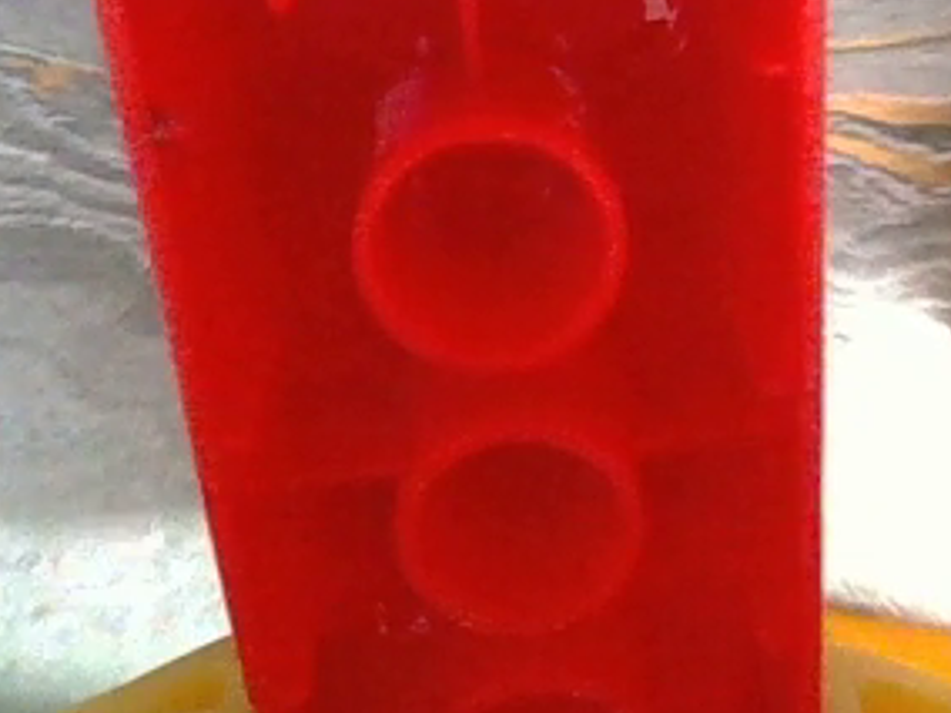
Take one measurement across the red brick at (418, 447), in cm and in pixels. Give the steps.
True span ≈ 3.3 cm
Edges: (198, 467), (818, 413)
Span in pixels = √((818 - 198)² + (467 - 413)²) = 622 px
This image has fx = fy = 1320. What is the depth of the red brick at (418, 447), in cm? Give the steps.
Depth = focal length · true span / span in pixels = 1320 · 3.3 / 622 = 7.0 cm
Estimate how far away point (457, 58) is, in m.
0.062
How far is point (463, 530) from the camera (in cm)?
7.0
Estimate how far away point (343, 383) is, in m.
0.068
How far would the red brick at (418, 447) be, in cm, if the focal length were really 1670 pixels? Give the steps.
Depth = focal length · true span / span in pixels = 1670 · 3.3 / 622 = 8.9 cm
